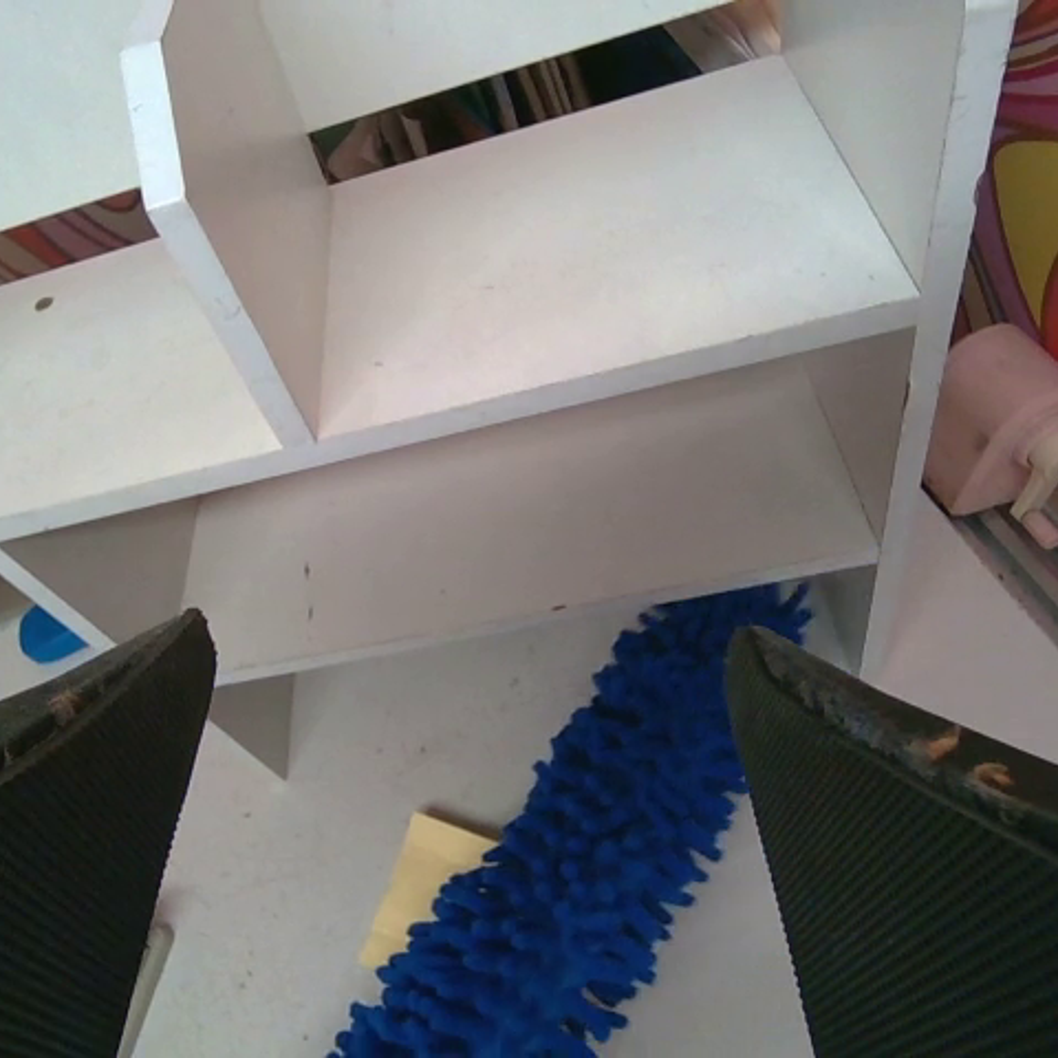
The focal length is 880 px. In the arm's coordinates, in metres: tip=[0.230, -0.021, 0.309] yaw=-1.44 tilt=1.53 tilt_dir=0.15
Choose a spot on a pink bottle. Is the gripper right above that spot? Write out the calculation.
Pink bottle: at (1006, 435)
Where the gripper would land: (665, 983)
Gap right in the picture ≈ 0.199 m
Gap up in the picture ≈ 0.226 m
Picture right, in the arm's axes = (cos(yaw), sin(yaw)) = (cos(-1.44), sin(-1.44)) = (0.130, -0.991)
Picture up, in the arm's axes = (-sin(yaw), cos(yaw)) = (0.991, 0.130)
Move = gap right × picture right + gap up × picture up = 0.199 × (0.130, -0.991) + 0.226 × (0.991, 0.130) = (0.250, -0.168) m
Goal = tip + move = (0.230, -0.021) + (0.250, -0.168) = (0.480, -0.189) m
Length of the move = √(0.250² + (-0.168)²) = 0.301 m
Lined up (within 0.02 m)? 0.301 ≥ 0.02, so no
